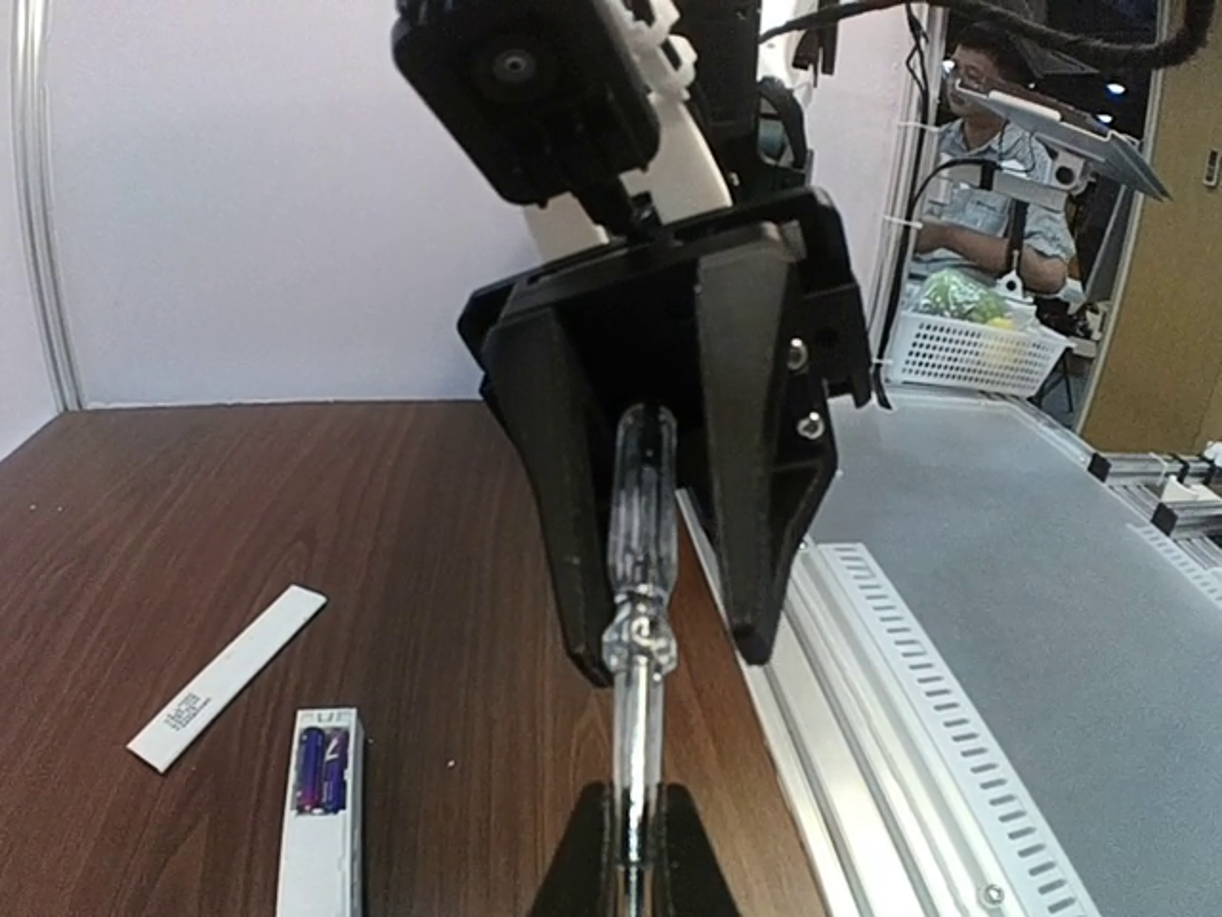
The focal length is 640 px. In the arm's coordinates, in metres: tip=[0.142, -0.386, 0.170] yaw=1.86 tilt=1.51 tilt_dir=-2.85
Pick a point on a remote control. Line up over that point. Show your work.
Remote control: at (321, 860)
Going straight down, the gripper lands at: (634, 810)
Offset right in the image ~ -0.111 m
Offset up in the image ~ 0.047 m (as if seen from straight overhead; perspective puts the point's pixel below the landing spot)
Image right, in the arm's axes = (cos(yaw), sin(yaw)) = (cos(1.86), sin(1.86)) = (-0.285, 0.958)
Image up, in the arm's axes = (-sin(yaw), cos(yaw)) = (-0.958, -0.285)
Move = offset right * image right + offset up * image up = -0.111 * (-0.285, 0.958) + 0.047 * (-0.958, -0.285) = (-0.013, -0.120) m
New position = tip + move = (0.142, -0.386) + (-0.013, -0.120) = (0.129, -0.506) m
Distance to move = sqrt((-0.013)**2 + (-0.120)**2) = 0.121 m
Lined up to begin with (within 0.02 m)? 0.121 >= 0.02, so no
